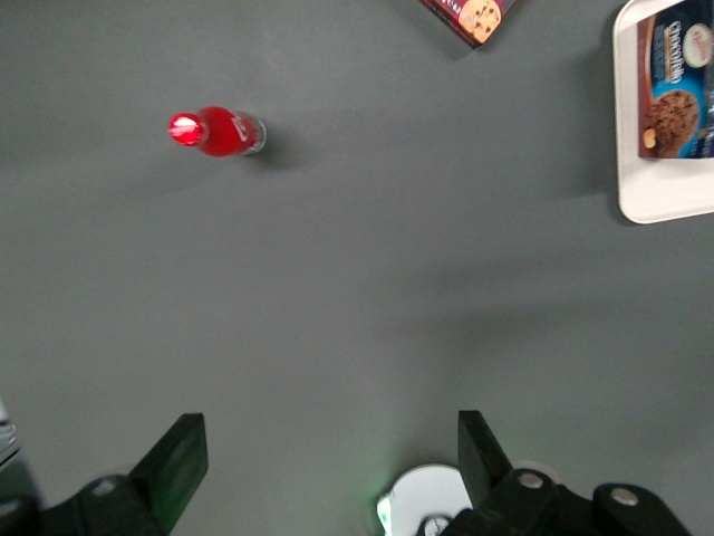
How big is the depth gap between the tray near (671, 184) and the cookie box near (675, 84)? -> 8.4 centimetres
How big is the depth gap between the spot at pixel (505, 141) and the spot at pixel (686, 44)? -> 11.7 centimetres
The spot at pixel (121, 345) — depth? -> 66.4 centimetres
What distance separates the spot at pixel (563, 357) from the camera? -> 63.7 centimetres
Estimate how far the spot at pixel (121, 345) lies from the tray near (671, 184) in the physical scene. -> 80.3 centimetres
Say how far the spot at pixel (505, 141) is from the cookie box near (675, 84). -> 18.0 centimetres
